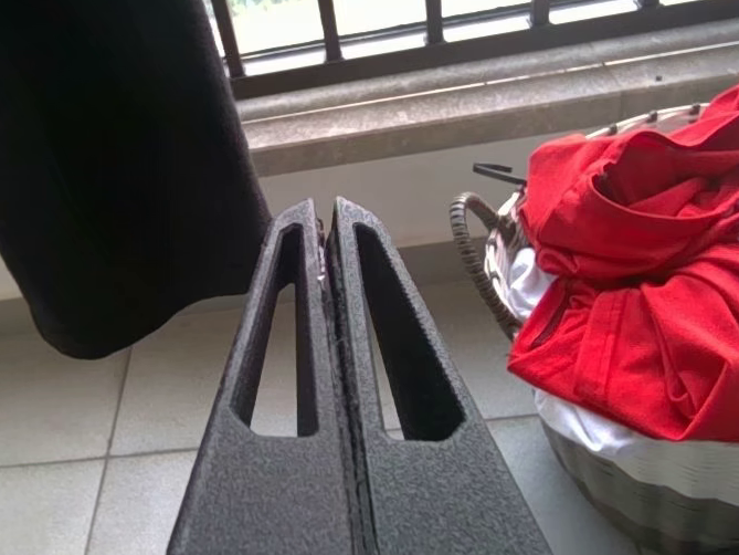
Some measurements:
distance camera to the woven basket @ [710, 494] - 58.0 centimetres
distance camera to the point at [408, 65] - 93.1 centimetres
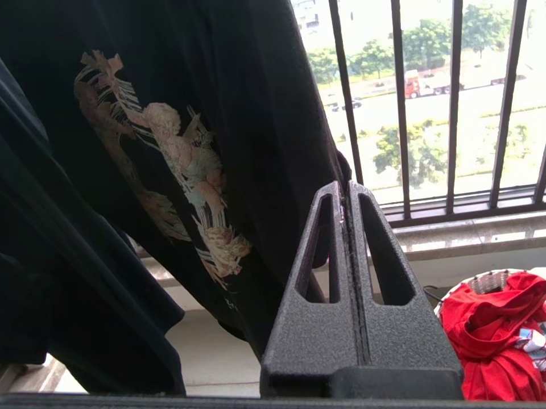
distance camera to the garment @ [491, 334] - 73.9 centimetres
distance camera to the point at [419, 202] - 112.8 centimetres
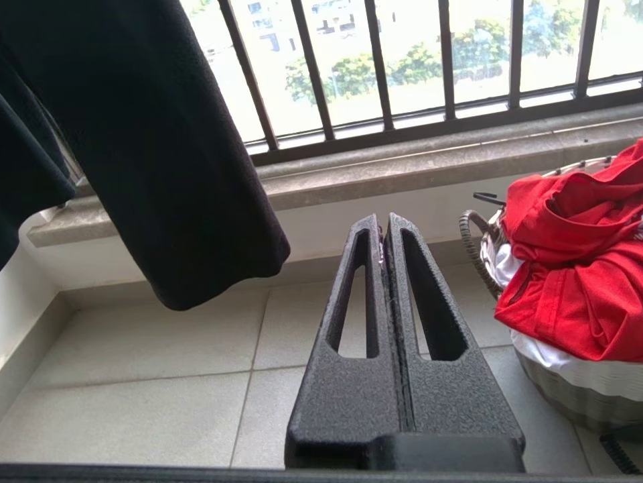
distance camera to the point at [404, 54] - 85.7 centimetres
distance camera to the point at [349, 210] - 95.4 centimetres
